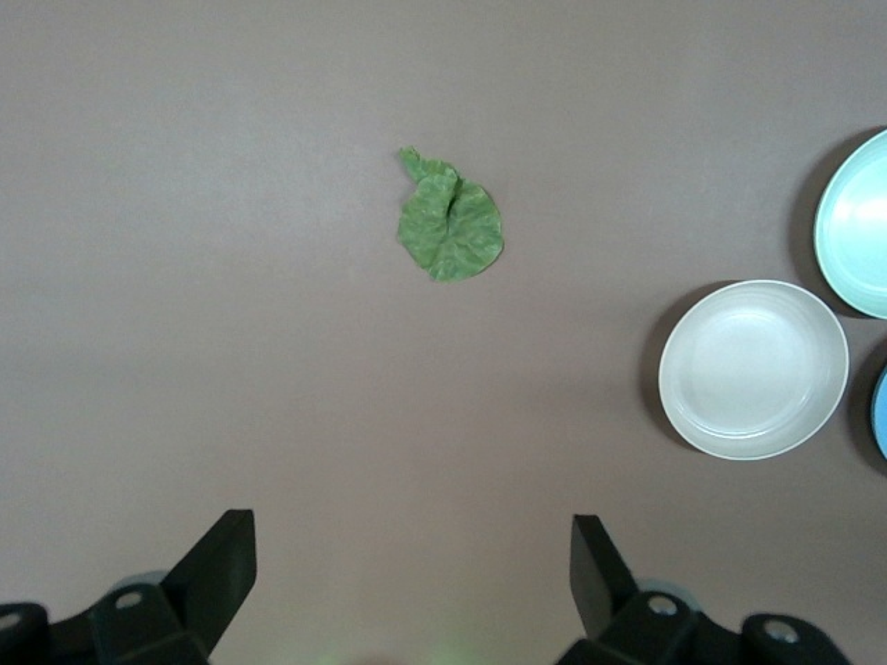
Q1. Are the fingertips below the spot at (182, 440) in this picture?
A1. yes

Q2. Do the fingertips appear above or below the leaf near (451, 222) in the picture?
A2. below

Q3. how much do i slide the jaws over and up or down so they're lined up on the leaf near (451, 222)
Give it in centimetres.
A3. 1.3 right; 14.9 up

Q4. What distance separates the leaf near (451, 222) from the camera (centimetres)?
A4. 56.9

